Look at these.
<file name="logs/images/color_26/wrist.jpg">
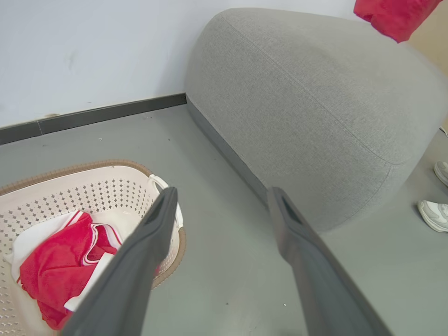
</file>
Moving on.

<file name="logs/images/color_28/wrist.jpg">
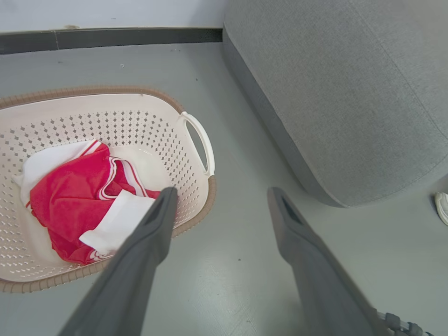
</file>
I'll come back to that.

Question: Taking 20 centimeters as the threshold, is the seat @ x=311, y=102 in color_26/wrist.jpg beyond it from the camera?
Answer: Yep

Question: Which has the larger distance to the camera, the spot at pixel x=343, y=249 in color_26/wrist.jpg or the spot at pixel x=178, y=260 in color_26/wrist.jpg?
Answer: the spot at pixel x=343, y=249 in color_26/wrist.jpg

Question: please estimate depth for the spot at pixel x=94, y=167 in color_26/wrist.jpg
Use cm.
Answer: It's roughly 39.1 centimeters from the lens.

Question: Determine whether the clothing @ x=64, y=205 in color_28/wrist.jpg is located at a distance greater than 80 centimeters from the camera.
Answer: Nope

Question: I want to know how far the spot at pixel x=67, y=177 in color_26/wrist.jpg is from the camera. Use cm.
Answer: That's 37.4 centimeters.

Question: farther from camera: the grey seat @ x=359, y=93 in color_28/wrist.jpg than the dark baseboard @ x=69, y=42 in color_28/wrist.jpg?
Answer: Nope

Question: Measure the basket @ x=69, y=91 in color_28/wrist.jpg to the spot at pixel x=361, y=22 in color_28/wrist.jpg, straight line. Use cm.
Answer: Close to 43.7 centimeters.

